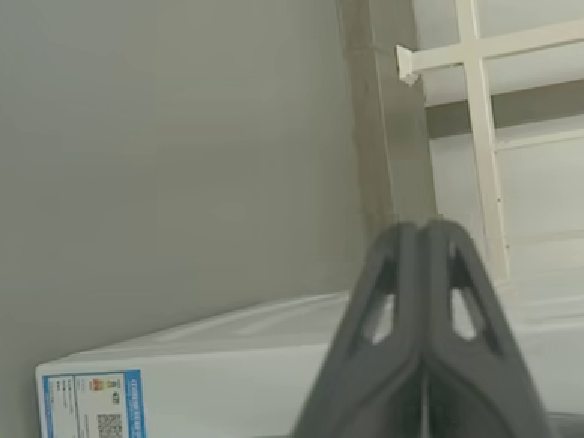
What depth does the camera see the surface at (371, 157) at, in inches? 47.4 inches
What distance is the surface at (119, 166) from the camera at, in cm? 80.5 centimetres
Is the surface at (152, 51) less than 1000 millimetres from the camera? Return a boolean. true
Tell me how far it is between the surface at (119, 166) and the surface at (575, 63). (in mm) 717 millimetres
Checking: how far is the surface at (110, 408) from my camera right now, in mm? 659 millimetres
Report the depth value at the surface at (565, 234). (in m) 1.147 metres
